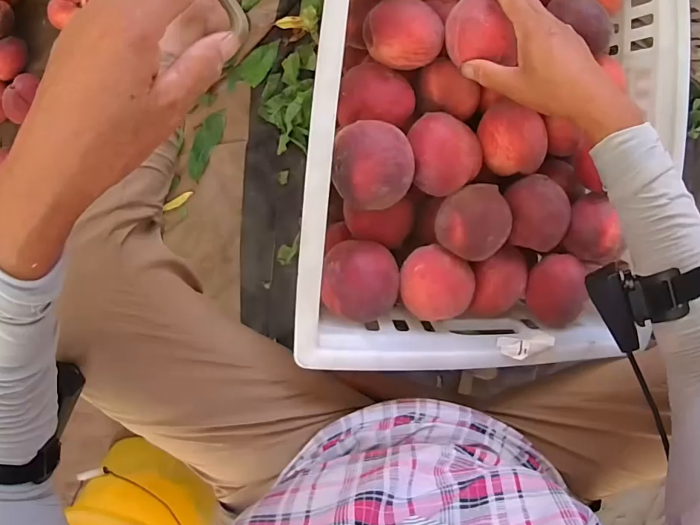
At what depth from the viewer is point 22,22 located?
51.0 centimetres

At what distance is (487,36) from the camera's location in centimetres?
32.8

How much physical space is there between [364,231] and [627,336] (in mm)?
251

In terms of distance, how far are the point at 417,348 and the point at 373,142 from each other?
172 mm

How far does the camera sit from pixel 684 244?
0.24 meters

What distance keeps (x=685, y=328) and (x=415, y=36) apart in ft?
1.02

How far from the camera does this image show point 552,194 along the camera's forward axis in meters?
0.39

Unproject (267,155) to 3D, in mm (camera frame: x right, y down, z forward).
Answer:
(-114, -143, 602)

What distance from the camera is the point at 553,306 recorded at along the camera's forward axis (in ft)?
1.36

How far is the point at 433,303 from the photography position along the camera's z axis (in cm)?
38.6

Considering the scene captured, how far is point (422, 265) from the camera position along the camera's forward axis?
1.274ft

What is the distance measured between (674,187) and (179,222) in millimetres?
595

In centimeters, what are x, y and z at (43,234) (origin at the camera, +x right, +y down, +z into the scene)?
(-12.4, -0.7, 15.3)

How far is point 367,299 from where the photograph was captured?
39.2cm

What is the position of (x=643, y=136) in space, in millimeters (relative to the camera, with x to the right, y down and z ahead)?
(199, -81, 253)

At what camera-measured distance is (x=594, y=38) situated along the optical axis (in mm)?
340

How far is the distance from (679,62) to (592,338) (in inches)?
11.14

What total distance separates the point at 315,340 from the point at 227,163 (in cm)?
34.1
